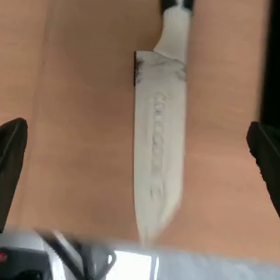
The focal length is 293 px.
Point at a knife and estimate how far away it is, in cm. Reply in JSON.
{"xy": [157, 145], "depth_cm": 26.0}
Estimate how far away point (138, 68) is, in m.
0.274
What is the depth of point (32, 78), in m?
0.276
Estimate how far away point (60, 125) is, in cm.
27.2
